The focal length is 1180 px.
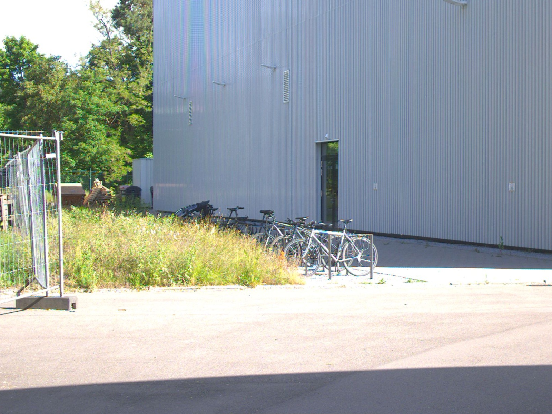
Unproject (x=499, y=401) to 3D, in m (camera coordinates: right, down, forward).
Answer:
(1.59, 1.37, 8.39)

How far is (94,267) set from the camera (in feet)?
57.3

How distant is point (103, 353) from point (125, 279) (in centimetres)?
734

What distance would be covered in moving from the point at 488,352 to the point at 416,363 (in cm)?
106

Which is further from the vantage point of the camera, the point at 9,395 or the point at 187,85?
the point at 187,85

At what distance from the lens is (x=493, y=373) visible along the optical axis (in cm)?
945

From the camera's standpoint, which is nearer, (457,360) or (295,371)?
(295,371)

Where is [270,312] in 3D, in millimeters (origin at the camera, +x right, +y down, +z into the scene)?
(-57, 1197, 13543)

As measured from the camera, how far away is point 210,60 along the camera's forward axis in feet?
187

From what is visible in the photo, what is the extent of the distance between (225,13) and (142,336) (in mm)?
43767

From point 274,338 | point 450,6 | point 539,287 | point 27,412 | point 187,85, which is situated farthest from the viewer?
point 187,85

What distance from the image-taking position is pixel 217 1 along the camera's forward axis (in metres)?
55.3

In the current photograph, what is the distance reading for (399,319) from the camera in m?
12.9

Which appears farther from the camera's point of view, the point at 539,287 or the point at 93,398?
the point at 539,287

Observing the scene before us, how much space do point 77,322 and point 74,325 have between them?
7.9 inches

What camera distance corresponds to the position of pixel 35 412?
778 cm

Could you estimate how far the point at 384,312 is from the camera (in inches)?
540

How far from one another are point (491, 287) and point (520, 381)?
955 centimetres

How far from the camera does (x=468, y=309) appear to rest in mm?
14157

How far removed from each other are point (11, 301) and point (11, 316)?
2.26 m

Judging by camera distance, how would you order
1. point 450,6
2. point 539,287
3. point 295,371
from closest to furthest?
point 295,371 < point 539,287 < point 450,6

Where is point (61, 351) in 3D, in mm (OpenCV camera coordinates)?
(-1898, 1263, 10456)

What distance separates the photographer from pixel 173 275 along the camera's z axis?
1792 centimetres
